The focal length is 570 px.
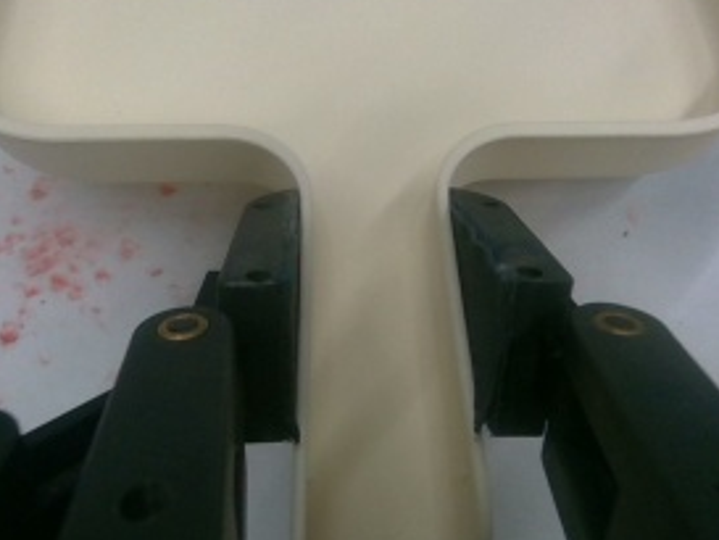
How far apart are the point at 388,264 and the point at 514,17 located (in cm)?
6.9

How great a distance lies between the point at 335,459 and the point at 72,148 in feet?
0.221

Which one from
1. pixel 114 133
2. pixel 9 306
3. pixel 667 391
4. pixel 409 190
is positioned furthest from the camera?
pixel 9 306

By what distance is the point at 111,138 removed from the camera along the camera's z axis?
0.091 metres

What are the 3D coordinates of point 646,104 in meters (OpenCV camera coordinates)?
(0.060, -0.035, 0.122)

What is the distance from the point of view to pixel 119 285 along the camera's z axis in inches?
5.31

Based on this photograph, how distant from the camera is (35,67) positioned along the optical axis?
0.118 metres

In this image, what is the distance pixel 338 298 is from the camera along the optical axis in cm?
10.1

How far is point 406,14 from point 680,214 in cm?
8.1

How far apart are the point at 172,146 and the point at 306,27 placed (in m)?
0.050

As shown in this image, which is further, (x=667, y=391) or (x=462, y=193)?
(x=462, y=193)

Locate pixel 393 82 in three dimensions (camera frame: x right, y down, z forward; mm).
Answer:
(7, -40, 123)

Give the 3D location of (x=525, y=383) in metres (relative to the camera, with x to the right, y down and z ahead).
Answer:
(0.020, 0.014, 0.071)

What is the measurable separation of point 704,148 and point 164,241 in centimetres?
11.7

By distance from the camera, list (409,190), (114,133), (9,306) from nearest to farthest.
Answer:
(114,133) < (409,190) < (9,306)

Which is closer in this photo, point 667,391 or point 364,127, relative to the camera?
point 667,391

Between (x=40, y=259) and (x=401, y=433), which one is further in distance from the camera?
(x=40, y=259)

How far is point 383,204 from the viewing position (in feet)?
0.361

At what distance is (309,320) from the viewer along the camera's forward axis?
96 mm

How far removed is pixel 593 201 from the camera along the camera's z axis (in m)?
0.140

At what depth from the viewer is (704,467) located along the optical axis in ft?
0.150

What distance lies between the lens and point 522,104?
0.402 feet

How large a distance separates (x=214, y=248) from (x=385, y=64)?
5.8 cm
